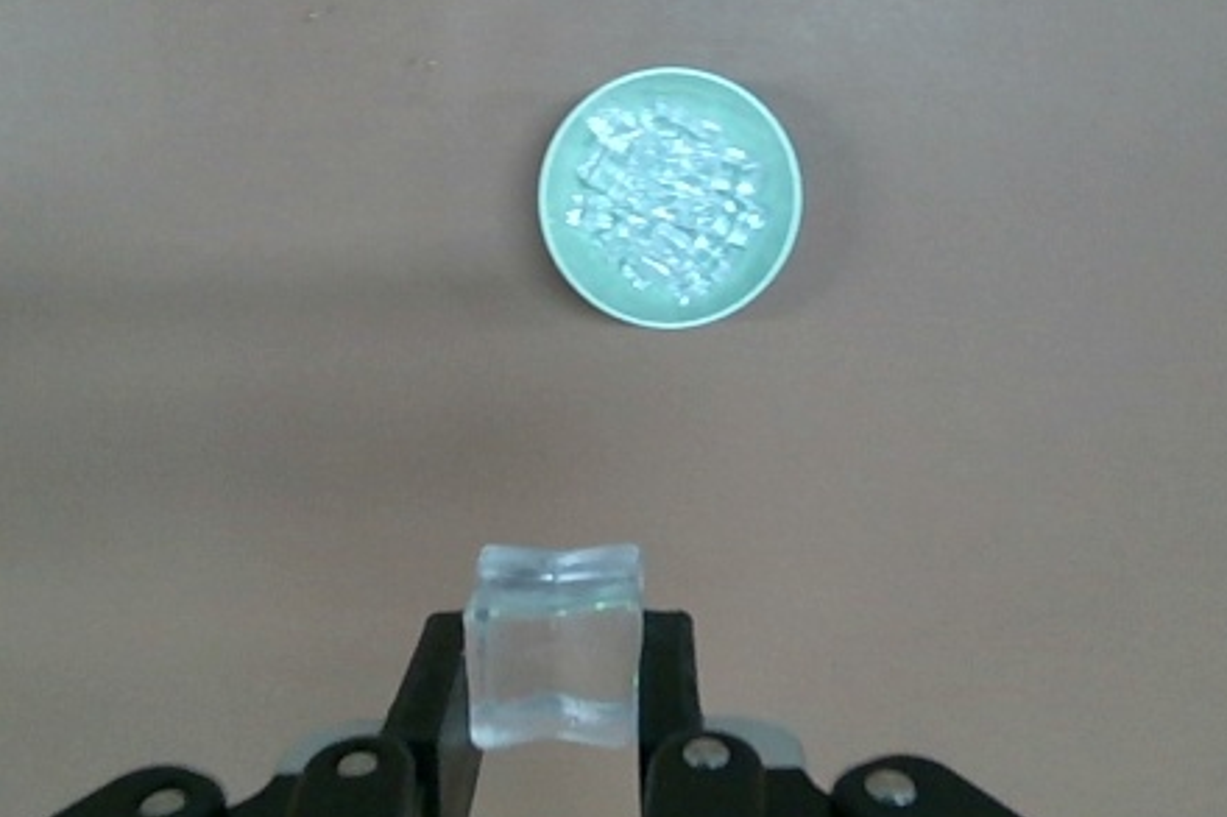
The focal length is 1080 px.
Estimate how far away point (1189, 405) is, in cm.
62.8
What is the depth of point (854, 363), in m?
0.62
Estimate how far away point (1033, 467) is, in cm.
63.3
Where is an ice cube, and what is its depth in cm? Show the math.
Location: (559, 645)
Opposite edges: (553, 550), (553, 740)
Apparent size = 740 - 550 = 190 px
Real size ≈ 2.7 cm
Distance from the camera = focal length · real size / apparent size = 1080 · 2.7 / 190 = 15.3 cm
